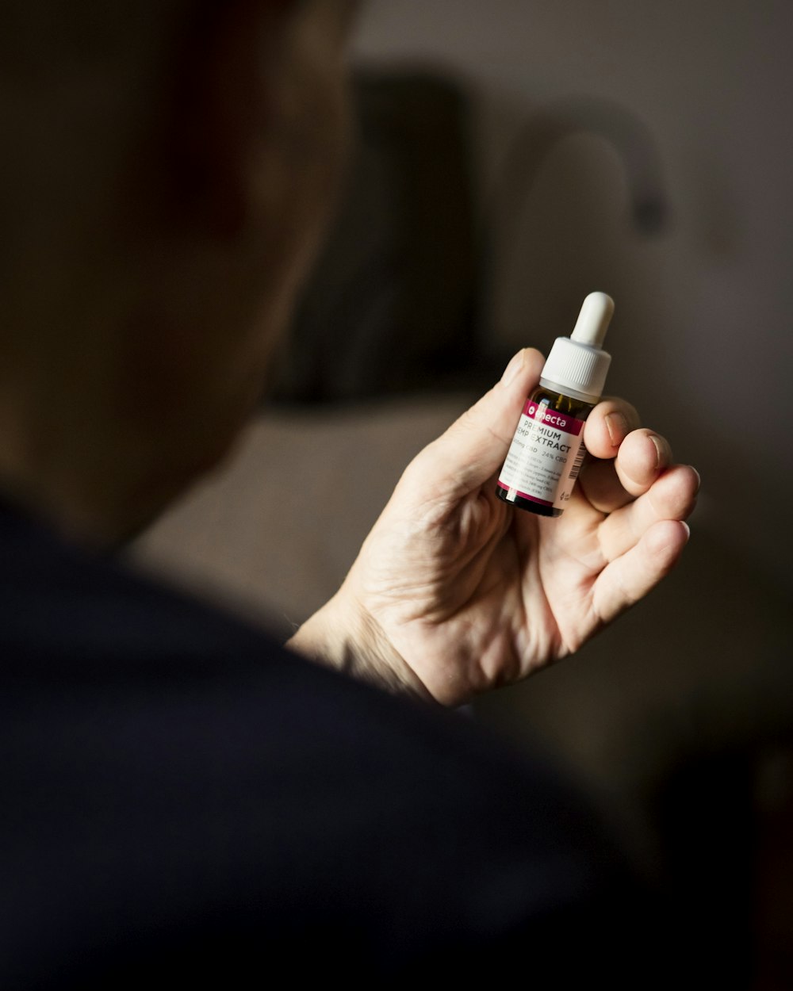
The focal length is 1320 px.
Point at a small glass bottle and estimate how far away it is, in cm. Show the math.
Position in the image: (559, 415)
Edges: (526, 508), (603, 292)
Span in pixels = √((603 - 526)² + (508 - 292)²) = 229 px
True span ≈ 8.6 cm
Distance from the camera = focal length × true span / span in pixels = 1320 × 8.6 / 229 = 49.6 cm
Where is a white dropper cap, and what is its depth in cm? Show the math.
Position in the image: (582, 353)
Edges: (567, 393), (603, 292)
Span in pixels = √((603 - 567)² + (393 - 292)²) = 107 px
True span ≈ 4.0 cm
Distance from the camera = focal length × true span / span in pixels = 1320 × 4.0 / 107 = 49.3 cm
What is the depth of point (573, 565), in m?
0.552
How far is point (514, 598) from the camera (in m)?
0.561
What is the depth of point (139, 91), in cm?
37.7
